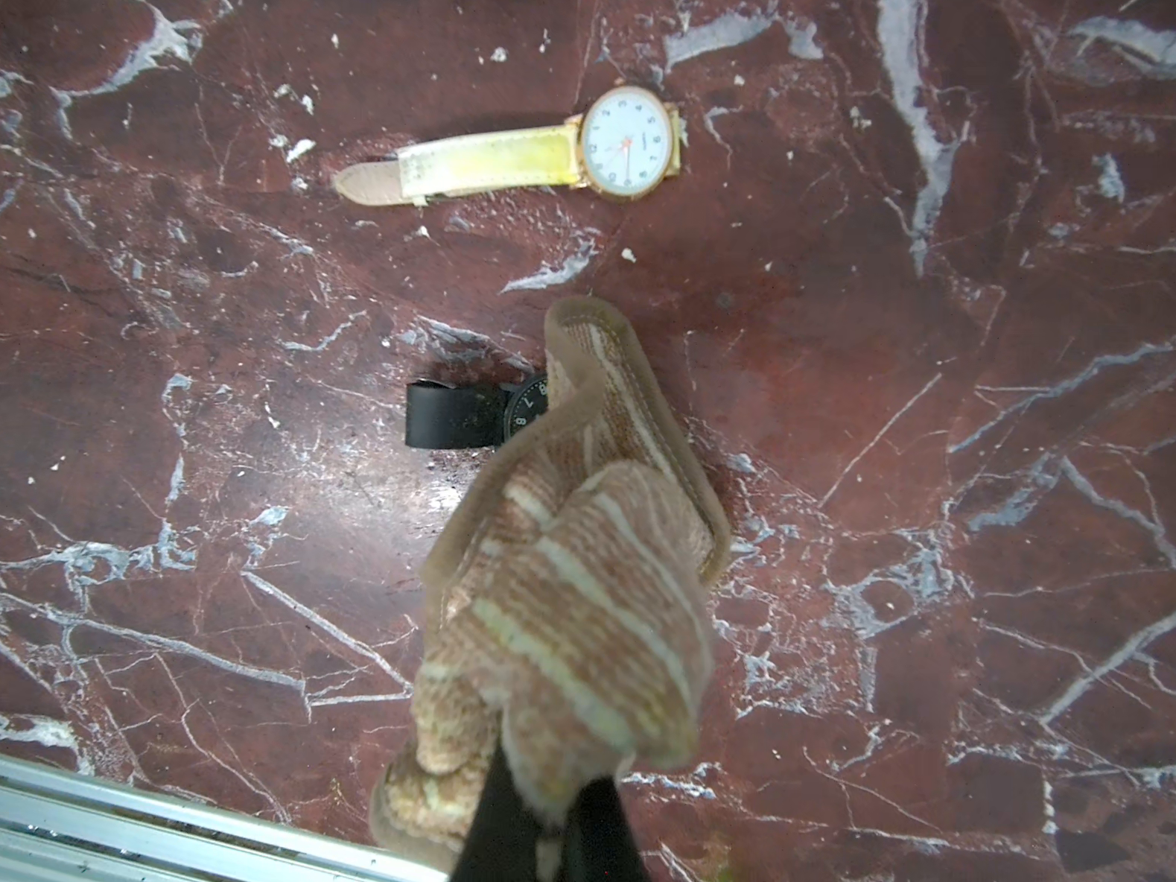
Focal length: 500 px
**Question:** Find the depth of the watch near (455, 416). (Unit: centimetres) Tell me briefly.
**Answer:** Seen from the camera, the watch near (455, 416) lies at a depth of 17.7 centimetres.

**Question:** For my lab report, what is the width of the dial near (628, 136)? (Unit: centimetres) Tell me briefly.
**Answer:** The dial near (628, 136) is approximately 3.0 centimetres in width.

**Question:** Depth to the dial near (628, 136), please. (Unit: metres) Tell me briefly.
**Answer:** From the viewpoint of this photo, the dial near (628, 136) is 0.162 metres away.

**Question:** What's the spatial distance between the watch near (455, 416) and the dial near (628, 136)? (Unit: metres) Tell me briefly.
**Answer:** The distance from the watch near (455, 416) to the dial near (628, 136) is 0.103 metres.

